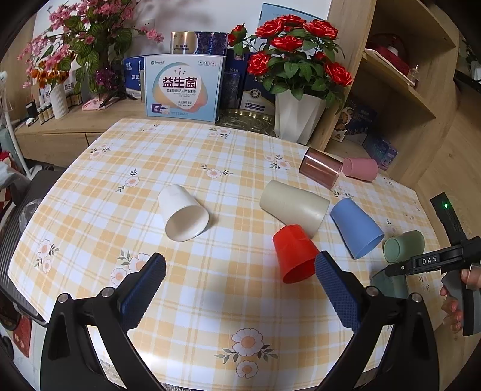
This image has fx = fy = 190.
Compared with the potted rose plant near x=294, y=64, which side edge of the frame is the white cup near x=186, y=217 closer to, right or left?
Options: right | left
left
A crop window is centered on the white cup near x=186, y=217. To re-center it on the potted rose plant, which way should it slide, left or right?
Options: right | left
right
